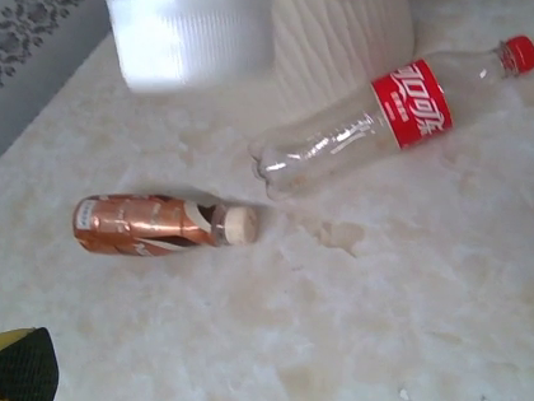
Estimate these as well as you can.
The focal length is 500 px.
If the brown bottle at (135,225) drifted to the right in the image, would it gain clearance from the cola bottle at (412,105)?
No

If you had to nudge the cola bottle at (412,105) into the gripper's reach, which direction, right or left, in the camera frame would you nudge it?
Left

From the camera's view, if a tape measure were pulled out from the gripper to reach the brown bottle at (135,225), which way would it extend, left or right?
Left

